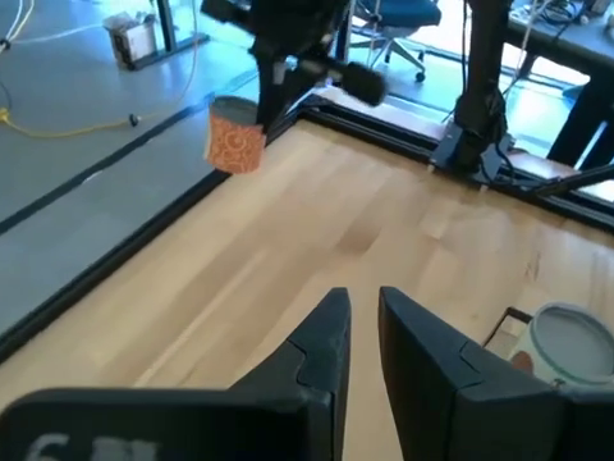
the surface at (x=13, y=297) to the surface at (x=374, y=196) straight line (centimeters): 142.9
the surface at (x=13, y=297) depth (from camera) (centimeters): 150.7
the surface at (x=41, y=48) observed depth (centimeters): 300.0
